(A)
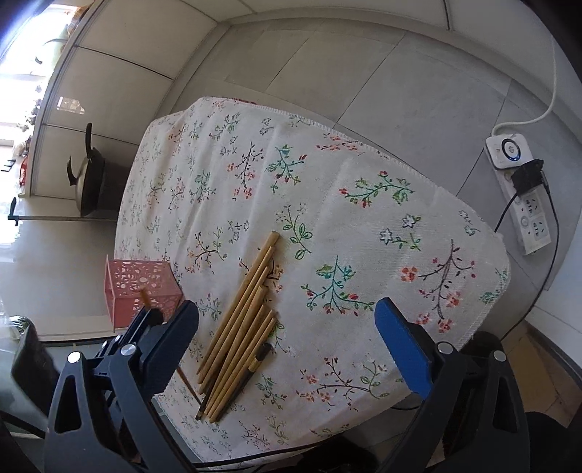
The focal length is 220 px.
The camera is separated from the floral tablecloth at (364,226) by 5.9 in.
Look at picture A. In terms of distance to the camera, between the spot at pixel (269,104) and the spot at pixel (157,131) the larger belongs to the spot at pixel (269,104).
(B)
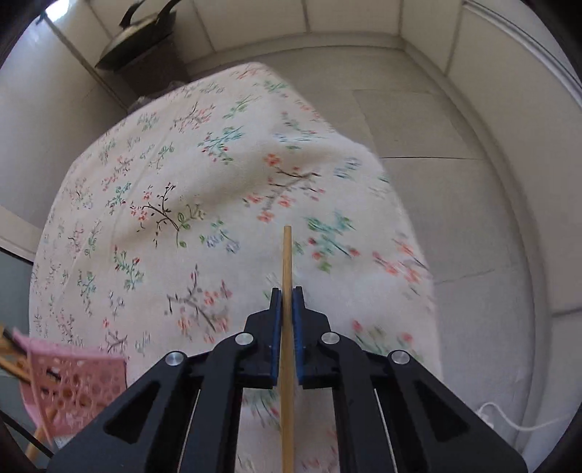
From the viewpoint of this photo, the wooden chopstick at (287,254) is 5.4 in away.
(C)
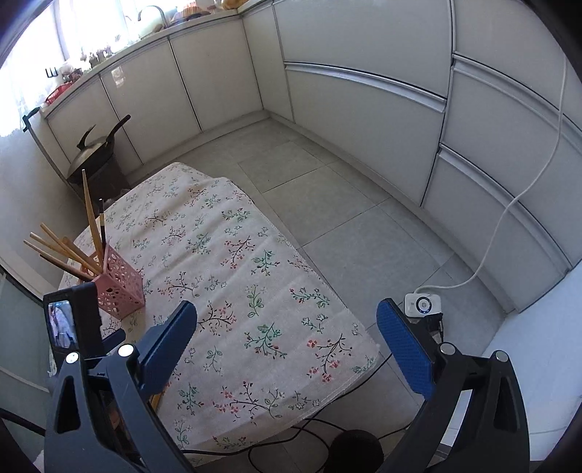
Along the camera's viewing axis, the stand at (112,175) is 31.9 in out.
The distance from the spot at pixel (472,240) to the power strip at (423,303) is 8.2 in.
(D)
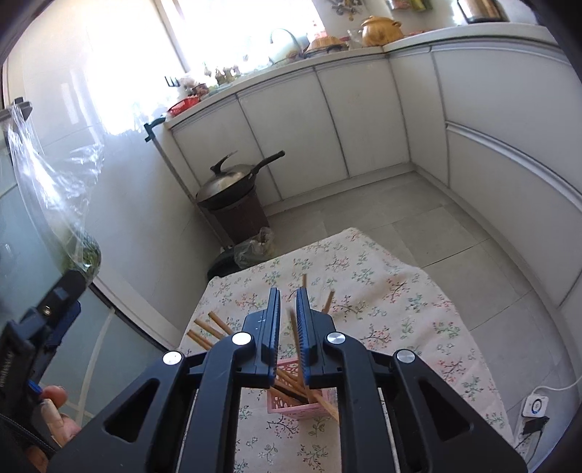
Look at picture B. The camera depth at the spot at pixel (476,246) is 14.2 in.
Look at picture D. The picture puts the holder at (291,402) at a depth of 9.5 in.
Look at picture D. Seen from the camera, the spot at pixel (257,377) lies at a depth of 2.6 in.
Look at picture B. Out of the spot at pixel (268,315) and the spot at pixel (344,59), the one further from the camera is the spot at pixel (344,59).
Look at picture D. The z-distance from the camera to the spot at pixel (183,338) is 19.4 in.
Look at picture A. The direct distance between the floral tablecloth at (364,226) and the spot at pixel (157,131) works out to 18.1 in.
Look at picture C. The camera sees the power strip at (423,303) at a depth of 17.4 in.
